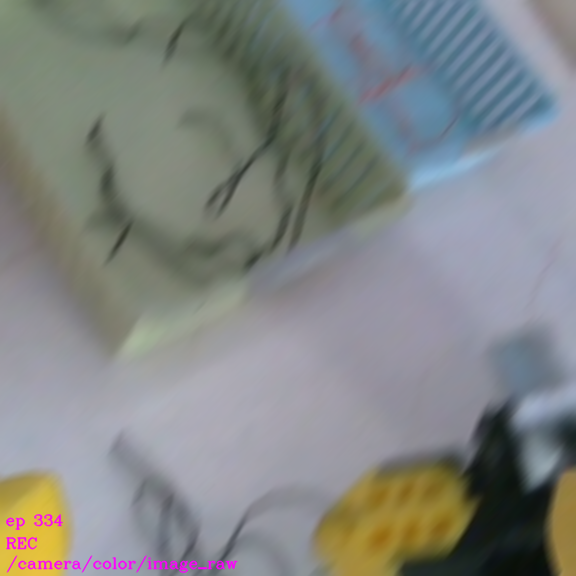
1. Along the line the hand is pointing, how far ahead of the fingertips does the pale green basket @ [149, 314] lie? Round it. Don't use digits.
twenty centimetres
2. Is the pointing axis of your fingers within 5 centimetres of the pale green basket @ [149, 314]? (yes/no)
no
